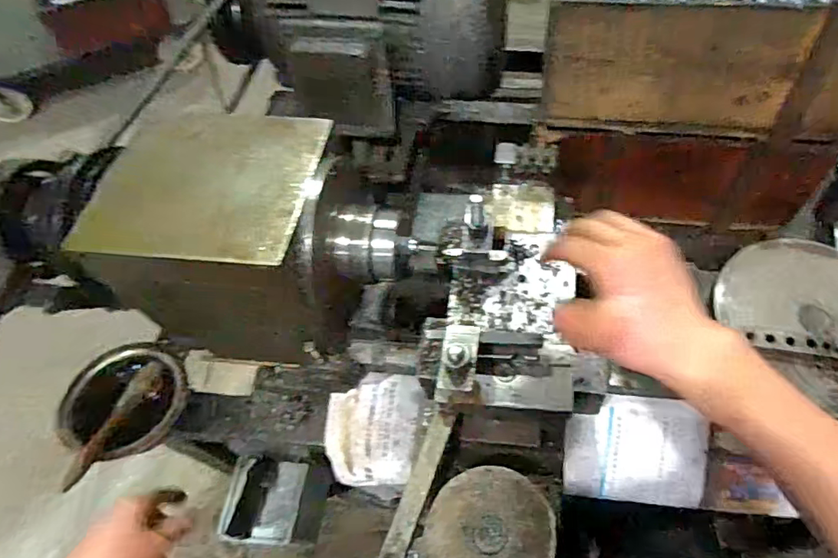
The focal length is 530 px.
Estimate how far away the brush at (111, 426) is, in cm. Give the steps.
Edge pixels: (161, 365), (62, 482)
Actual span across the line of sight ≈ 16.8 cm
Span in pixels = sqrt((161 - 62)^2 + (482 - 365)^2) = 153 px
Depth = focal length * actual span / span in pixels = 530 * 16.8 / 153 = 58.2 cm
